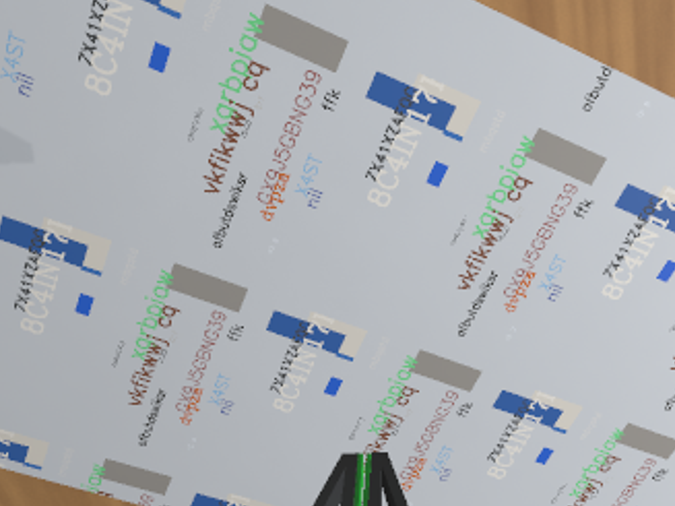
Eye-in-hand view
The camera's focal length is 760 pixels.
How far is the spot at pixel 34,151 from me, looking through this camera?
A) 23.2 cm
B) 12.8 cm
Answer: A
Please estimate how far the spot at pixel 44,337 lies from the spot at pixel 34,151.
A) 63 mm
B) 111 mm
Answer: A
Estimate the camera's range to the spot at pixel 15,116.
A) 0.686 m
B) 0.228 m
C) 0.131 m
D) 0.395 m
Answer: B
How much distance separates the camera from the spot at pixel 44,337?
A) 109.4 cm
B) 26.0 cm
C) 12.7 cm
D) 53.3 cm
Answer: B
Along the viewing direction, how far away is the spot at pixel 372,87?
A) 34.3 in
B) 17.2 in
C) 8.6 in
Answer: C
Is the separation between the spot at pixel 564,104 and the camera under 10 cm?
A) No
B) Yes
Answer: A
